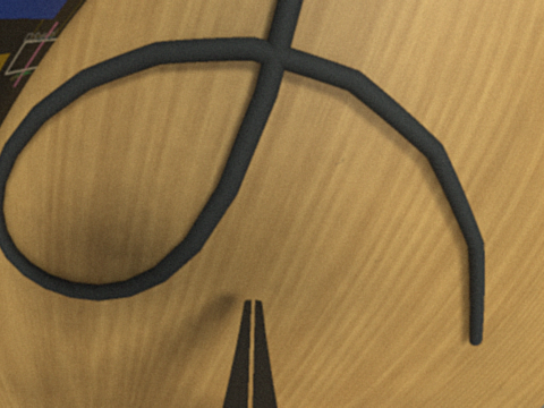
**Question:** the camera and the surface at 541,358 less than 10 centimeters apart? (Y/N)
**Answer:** N

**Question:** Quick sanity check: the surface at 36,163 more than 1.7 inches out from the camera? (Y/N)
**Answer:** Y

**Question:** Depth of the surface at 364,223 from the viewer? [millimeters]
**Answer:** about 117 millimeters

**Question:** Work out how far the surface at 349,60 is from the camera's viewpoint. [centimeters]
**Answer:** about 9.4 centimeters

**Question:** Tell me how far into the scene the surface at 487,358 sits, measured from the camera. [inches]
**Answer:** about 6.1 inches

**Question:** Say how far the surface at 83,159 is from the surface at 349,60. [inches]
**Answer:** about 3.5 inches

